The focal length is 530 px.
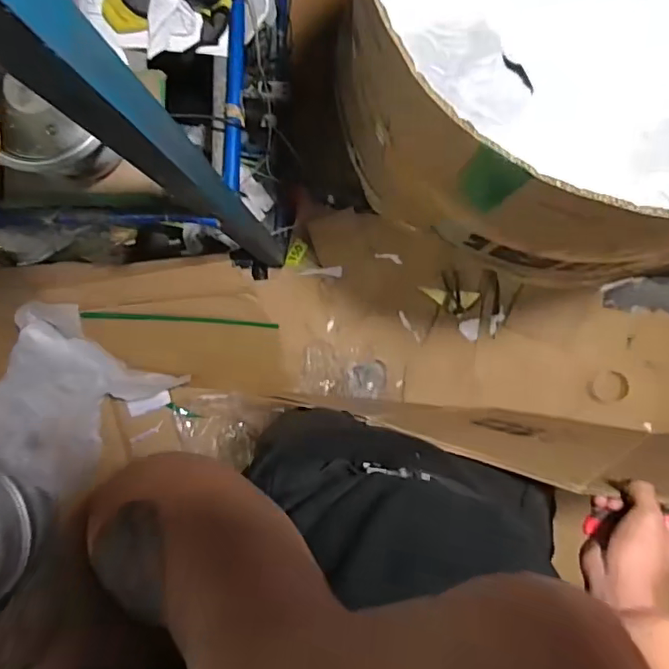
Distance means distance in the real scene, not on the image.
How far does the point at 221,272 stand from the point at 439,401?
2.257ft

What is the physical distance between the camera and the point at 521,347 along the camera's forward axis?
4.860ft

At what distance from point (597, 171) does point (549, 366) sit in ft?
3.52

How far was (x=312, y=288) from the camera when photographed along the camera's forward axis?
4.864ft

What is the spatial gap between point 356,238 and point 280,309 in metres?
0.29

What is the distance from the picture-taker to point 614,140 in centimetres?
47.4

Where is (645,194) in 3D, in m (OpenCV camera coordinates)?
(0.258, -0.121, 0.469)

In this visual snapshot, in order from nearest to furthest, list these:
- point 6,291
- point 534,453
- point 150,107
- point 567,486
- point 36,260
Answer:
point 150,107, point 567,486, point 534,453, point 36,260, point 6,291

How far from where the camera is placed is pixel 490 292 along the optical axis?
1.49 meters

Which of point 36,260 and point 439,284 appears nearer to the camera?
point 36,260

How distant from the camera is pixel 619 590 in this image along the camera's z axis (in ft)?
1.77

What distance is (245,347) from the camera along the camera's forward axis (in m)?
1.50

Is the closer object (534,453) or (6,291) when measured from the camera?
(534,453)

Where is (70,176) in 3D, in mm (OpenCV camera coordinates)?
(-386, -232, 714)

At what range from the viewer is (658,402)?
1486mm

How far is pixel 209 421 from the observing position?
1449mm

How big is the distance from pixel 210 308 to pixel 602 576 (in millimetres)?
1015

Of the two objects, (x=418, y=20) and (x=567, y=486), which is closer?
(x=418, y=20)

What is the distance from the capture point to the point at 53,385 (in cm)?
146.8

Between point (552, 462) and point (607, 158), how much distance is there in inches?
17.21

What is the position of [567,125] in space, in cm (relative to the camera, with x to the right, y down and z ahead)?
(20.1, -18.7, 47.8)

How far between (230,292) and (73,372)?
0.57m

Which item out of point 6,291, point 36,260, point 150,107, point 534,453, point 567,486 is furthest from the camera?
point 6,291
